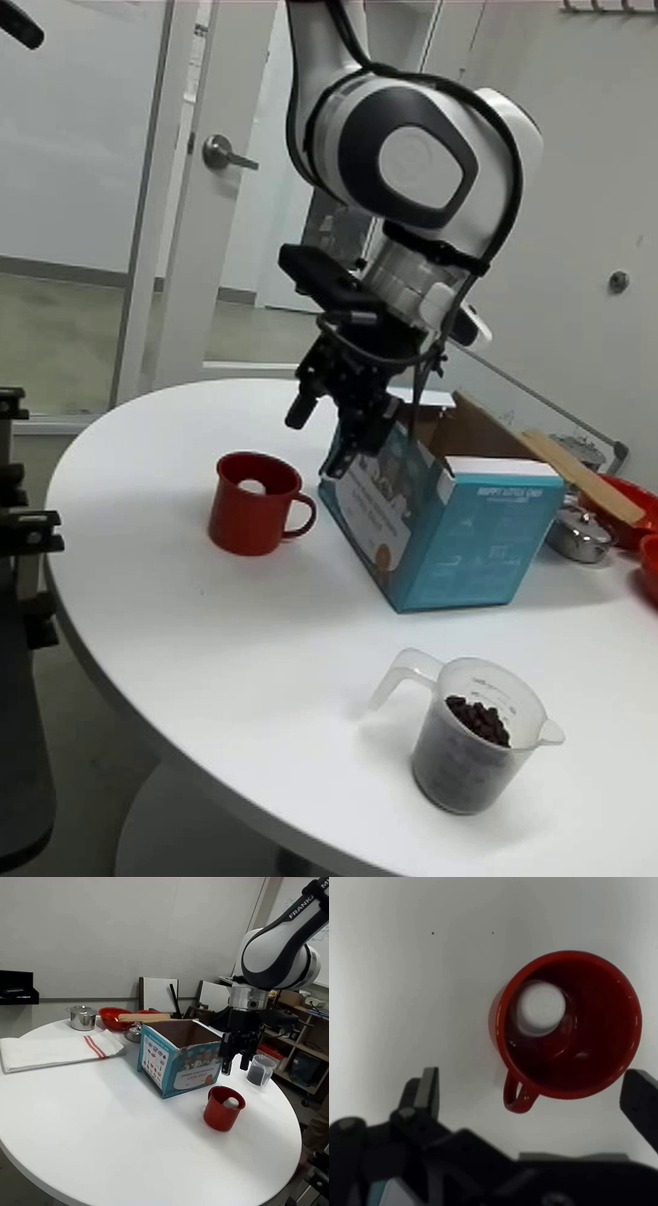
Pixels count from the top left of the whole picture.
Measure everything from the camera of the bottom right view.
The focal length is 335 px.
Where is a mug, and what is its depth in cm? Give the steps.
Position in the image: (601, 1032)
Endpoints: (547, 954), (582, 1097)
Apparent span = √((582 - 547)² + (1097 - 954)²) = 147 px
Physical span ≈ 8.9 cm
Distance = focal length · physical span / apparent span = 335 · 8.9 / 147 = 20.3 cm
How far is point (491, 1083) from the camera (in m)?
0.289
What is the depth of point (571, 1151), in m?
0.299
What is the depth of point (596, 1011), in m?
0.228
